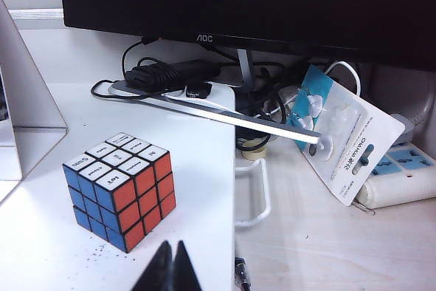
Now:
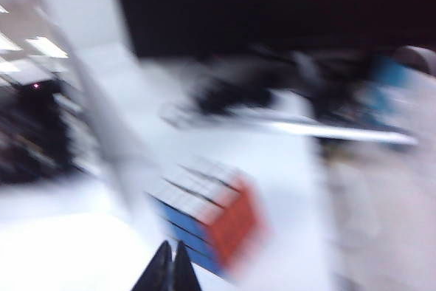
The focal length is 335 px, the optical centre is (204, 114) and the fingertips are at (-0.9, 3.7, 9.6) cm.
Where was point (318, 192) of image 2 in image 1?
[231, 178]
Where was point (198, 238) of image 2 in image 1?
[105, 209]
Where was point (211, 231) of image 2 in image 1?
[121, 204]
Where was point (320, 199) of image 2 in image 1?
[232, 185]
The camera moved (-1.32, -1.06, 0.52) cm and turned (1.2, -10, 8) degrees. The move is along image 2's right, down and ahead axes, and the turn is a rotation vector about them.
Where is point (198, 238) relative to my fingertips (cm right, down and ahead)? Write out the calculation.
Same point in image 1: (105, 209)
Lens distortion: small
Corrected for the turn = (105, 209) rotated by (-1.2, 10, -8) degrees = (180, 222)
Shift in x = 180 - 198 = -18 px
Pixels from centre = 180 - 204 = -24 px
Depth = (focal length * move right - pixels from centre * move ahead) / shift = (335 * (-1.32) - (-24) * 0.52) / (-18) = (-442.2 - (-12.48)) / (-18) = -429.72 / (-18) = 23.9 cm
Right of the camera = (x - centre x) * depth / focal length = (198 - 204) * 23.9 / 335 = -0.4 cm
Down from the camera = (y - centre y) * depth / focal length = (238 - 114) * 23.9 / 335 = 8.8 cm
Offset = (right, down, depth) - fingertips = (-0.4, 8.8, 23.9) - (-0.9, 3.7, 9.6) = (0.5, 5.1, 14.3) cm
Between the fingers? no
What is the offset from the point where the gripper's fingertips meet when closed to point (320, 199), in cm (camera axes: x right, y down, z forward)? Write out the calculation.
Same point in image 1: (232, 185)
Lens distortion: small
Corrected for the turn = (232, 185) rotated by (-1.2, 10, -8) degrees = (303, 186)
Shift in x = 303 - 320 = -17 px
Pixels from centre = 303 - 204 = 99 px
Depth = (focal length * move right - pixels from centre * move ahead) / shift = (335 * (-1.32) - 99 * 0.52) / (-17) = (-442.2 - 51.48) / (-17) = -493.68 / (-17) = 29.0 cm
Right of the camera = (x - centre x) * depth / focal length = (320 - 204) * 29.0 / 335 = 10.0 cm
Down from the camera = (y - centre y) * depth / focal length = (199 - 114) * 29.0 / 335 = 7.4 cm
Offset = (right, down, depth) - fingertips = (10.0, 7.4, 29.0) - (-0.9, 3.7, 9.6) = (10.9, 3.7, 19.4) cm
Between the fingers? no
